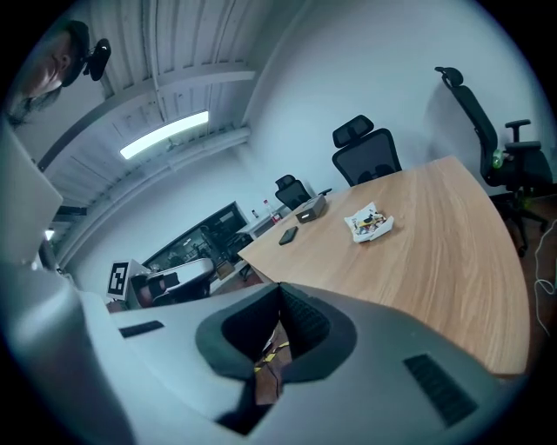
> Measured from the camera, is the packet at pixel (369,223) farther than point (311,159)? Return a boolean.
false
> Measured from the camera, is point (191,255) farther than point (345,210)? Return a boolean.
true
> Measured from the camera, is point (198,237) farther than point (184,118)? Return a boolean.
true
> Measured from the camera, is point (175,128) farther than point (357,245)? Return a boolean.
true
> Checking: how far is point (191,255) from the packet at pixel (369,223)? No need to be exact. Spell it out.
three hundred sixteen centimetres
> Next, the distance between point (311,159) and point (357,245). No need to be exact. Spell it out.
one hundred eighty-two centimetres
> I need the actual distance from point (198,237) to point (184,118), not the on-screen one. No need to be exact. Spell it out.
two hundred twenty-four centimetres
